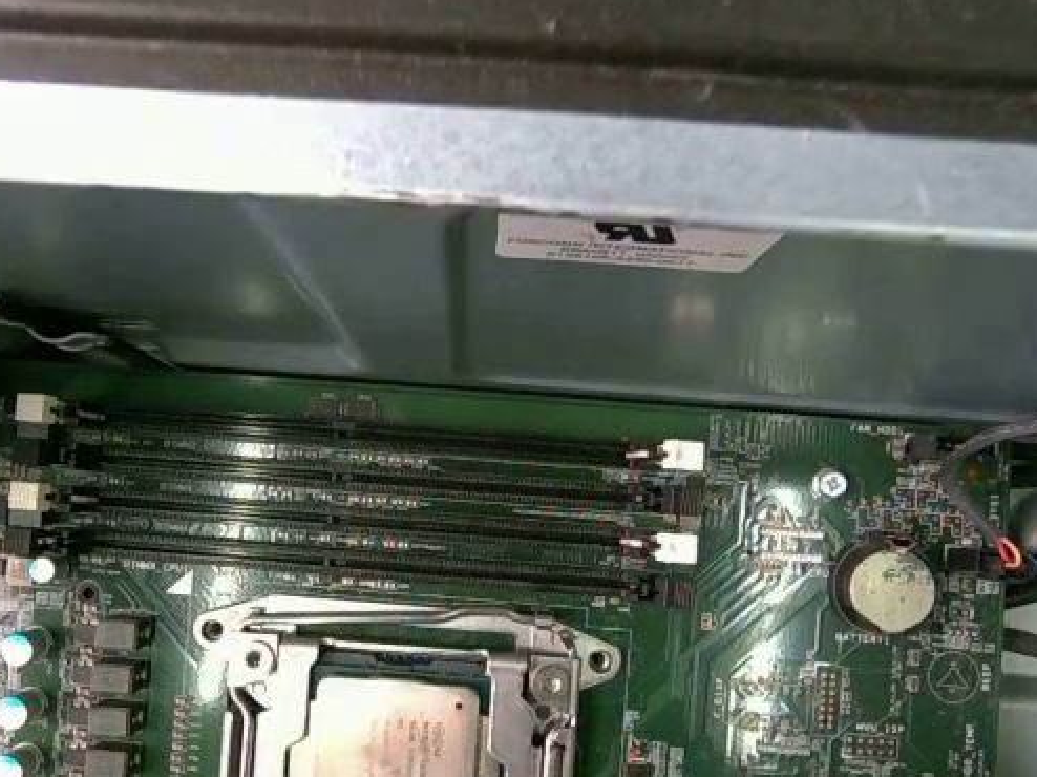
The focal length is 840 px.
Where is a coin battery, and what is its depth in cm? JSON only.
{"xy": [880, 589], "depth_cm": 19.3}
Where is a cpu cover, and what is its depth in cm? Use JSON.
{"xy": [255, 681], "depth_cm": 19.7}
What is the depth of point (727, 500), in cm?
20.0
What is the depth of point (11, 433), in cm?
20.6
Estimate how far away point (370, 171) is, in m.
0.055
